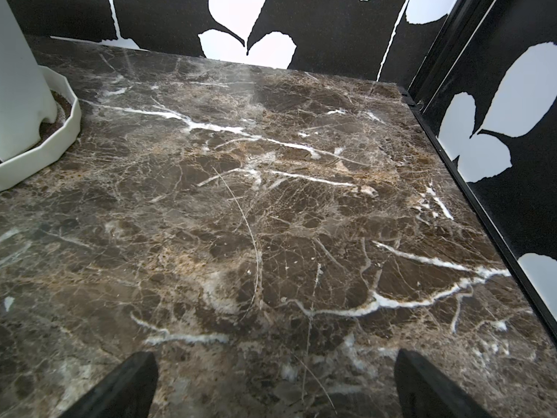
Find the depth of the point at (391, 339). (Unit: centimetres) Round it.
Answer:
That's 16 centimetres.
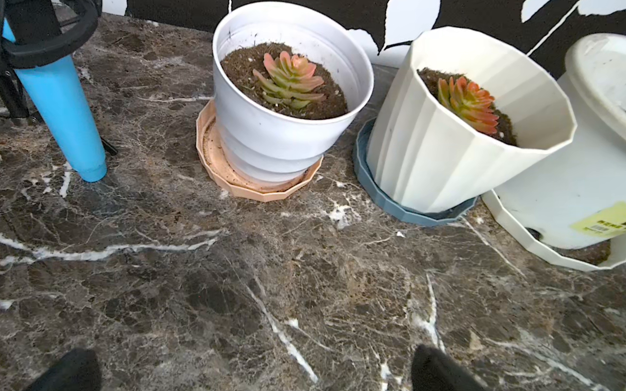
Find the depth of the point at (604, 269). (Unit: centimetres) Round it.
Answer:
That's 38 centimetres.
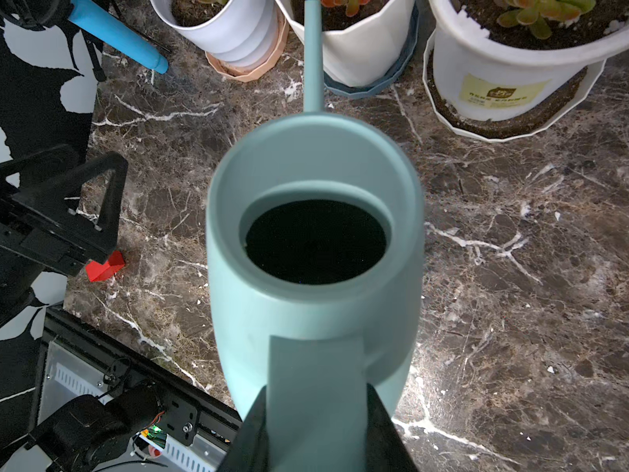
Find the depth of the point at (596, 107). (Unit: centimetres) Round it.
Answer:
That's 28 centimetres.
